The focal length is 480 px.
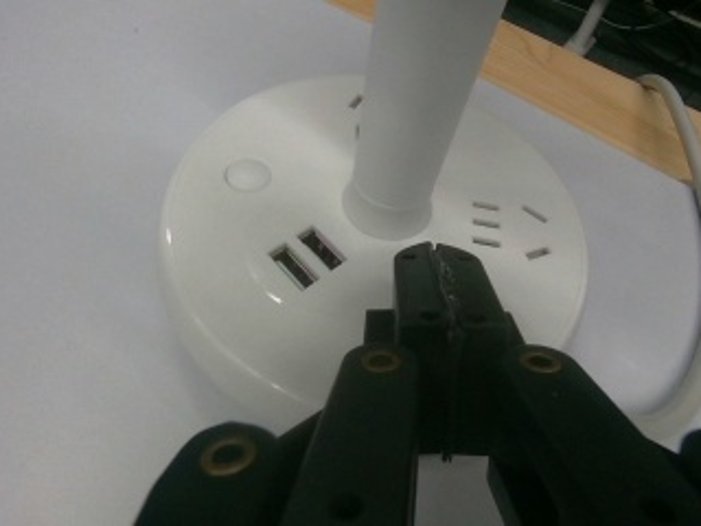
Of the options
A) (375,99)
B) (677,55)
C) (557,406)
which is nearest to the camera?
(557,406)

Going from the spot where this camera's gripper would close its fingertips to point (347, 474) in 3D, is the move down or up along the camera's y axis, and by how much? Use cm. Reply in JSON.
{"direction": "down", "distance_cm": 1.6}

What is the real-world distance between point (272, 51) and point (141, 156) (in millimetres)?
79

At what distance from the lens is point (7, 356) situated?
128 mm

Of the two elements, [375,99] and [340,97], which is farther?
[340,97]

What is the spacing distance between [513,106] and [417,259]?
0.134m

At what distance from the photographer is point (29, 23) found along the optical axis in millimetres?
201

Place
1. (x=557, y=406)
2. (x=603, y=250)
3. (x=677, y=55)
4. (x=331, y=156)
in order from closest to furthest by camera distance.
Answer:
1. (x=557, y=406)
2. (x=331, y=156)
3. (x=603, y=250)
4. (x=677, y=55)

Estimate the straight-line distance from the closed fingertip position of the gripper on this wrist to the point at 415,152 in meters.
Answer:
0.032

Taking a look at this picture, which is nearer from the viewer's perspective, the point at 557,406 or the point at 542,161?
the point at 557,406

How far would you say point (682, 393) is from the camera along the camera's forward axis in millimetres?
132

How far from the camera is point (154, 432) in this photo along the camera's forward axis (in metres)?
0.121

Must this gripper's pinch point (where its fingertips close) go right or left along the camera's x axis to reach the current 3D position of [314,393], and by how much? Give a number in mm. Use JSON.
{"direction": "left", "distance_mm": 24}

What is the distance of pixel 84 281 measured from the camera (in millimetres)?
142

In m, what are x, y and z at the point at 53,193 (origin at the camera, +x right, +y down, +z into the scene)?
(-0.094, -0.022, 0.157)

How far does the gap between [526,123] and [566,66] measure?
0.323ft

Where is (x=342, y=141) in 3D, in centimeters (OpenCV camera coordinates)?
(-0.2, -3.6, 14.0)

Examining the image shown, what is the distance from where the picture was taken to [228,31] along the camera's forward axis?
214 millimetres

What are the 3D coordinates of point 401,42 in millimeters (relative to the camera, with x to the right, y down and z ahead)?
(8, -35, 76)

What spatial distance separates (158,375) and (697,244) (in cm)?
19.2

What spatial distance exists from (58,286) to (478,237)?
0.118 meters

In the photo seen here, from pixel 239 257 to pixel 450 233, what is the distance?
0.054 metres

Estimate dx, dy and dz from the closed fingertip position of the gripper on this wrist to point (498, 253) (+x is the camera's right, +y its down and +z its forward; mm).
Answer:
(22, -9, 12)

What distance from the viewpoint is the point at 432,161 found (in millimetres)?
108

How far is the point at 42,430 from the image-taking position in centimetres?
11.9

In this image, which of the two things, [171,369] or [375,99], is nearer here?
[375,99]

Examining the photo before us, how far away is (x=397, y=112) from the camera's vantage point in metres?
0.090
